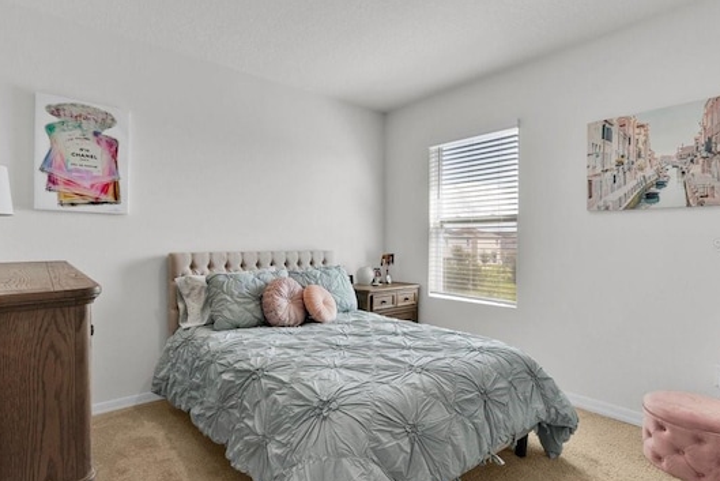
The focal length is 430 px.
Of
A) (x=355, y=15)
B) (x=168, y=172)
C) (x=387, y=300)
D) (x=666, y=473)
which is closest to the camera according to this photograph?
(x=666, y=473)

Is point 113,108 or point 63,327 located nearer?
point 63,327

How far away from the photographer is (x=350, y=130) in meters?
4.32

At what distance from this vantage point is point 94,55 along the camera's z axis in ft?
9.32

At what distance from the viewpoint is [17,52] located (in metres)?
2.57

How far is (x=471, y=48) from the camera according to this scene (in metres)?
3.11

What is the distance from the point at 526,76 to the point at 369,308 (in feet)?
7.57

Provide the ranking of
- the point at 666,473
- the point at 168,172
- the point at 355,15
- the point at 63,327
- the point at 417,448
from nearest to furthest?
1. the point at 63,327
2. the point at 417,448
3. the point at 666,473
4. the point at 355,15
5. the point at 168,172

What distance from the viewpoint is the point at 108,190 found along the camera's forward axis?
2.88 metres

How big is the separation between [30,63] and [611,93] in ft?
12.4

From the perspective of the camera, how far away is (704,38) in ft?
8.42

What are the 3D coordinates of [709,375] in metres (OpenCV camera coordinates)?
(2.04, 0.79, 2.54)

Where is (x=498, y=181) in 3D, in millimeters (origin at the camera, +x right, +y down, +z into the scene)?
(1167, -493, 3635)

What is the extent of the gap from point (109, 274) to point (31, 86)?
1276 mm

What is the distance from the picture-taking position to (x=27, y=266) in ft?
5.39

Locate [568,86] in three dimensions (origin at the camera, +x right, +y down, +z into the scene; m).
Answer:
(1.51, -1.11, 3.15)

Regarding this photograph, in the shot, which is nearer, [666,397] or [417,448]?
[417,448]

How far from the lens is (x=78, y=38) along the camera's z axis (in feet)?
9.11

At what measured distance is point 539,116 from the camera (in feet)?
10.9

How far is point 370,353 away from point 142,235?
193 centimetres

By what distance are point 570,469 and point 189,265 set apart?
274 cm

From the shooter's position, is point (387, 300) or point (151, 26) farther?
point (387, 300)

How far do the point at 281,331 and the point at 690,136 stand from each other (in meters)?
2.75
